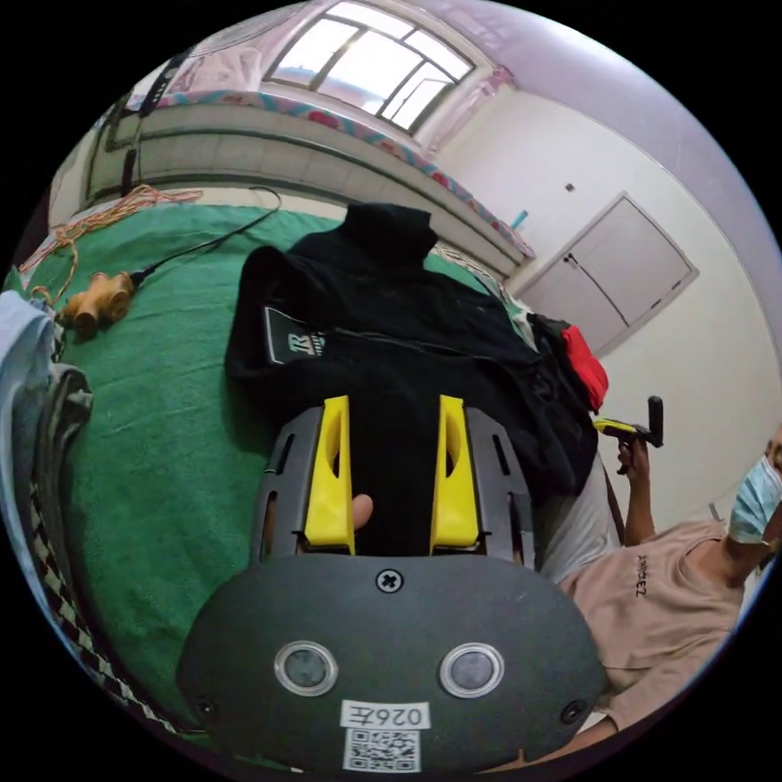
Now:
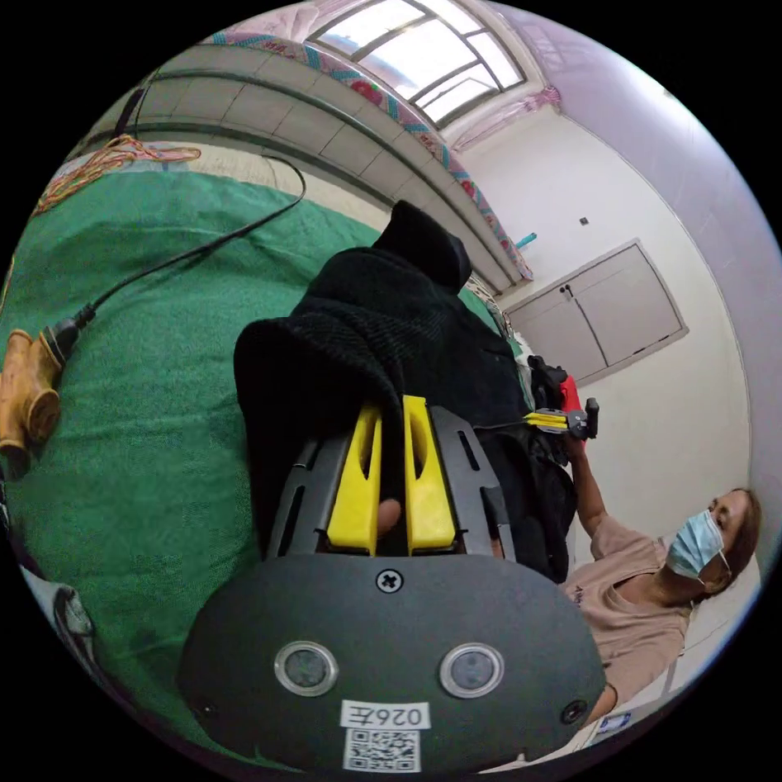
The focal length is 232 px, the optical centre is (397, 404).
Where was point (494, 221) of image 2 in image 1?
[476, 205]
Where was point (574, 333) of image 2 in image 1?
[587, 300]
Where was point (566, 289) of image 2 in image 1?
[570, 258]
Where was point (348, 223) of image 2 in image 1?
[320, 220]
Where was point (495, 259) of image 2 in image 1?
[493, 243]
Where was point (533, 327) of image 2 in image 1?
[546, 303]
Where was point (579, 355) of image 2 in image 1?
[597, 321]
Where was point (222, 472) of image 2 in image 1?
[216, 328]
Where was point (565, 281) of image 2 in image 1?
[566, 251]
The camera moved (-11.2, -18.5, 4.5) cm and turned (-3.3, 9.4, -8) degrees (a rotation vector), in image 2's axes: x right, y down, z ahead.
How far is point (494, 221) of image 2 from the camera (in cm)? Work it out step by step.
Same point in image 1: (476, 205)
Lens distortion: too large to triangulate
Depth by eye ≈ 139.4 cm
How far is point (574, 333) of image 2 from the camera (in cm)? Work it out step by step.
Same point in image 1: (587, 300)
Lens distortion: too large to triangulate
Depth by eye ≈ 222.7 cm
